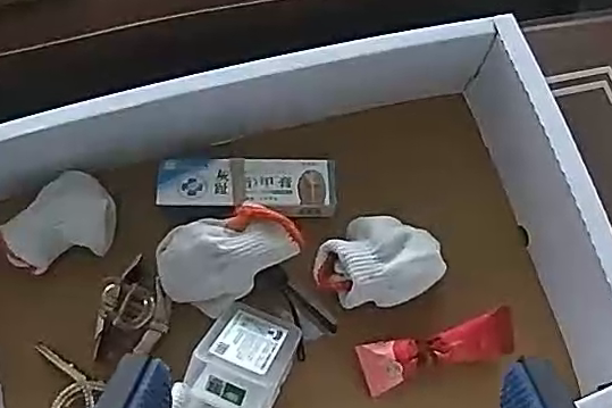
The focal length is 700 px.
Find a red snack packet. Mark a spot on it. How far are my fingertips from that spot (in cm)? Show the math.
Where the fingertips would meet: at (335, 383), depth ≈ 12.9 cm
Red snack packet: at (478, 340), depth ≈ 51.1 cm
Forward = object depth − fingertip depth = 51.1 − 12.9 = 38.2 cm
Right of the fingertips ≈ 11.1 cm
Down from the fingertips ≈ 7.6 cm
Distance = √(forward² + right² + down²) = √(38.2² + 11.1² + 7.6²) = 40.5 cm
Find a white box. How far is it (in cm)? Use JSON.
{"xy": [478, 58], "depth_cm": 57.3}
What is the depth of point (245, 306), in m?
0.51
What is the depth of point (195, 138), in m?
0.56
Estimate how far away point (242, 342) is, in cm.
46.4
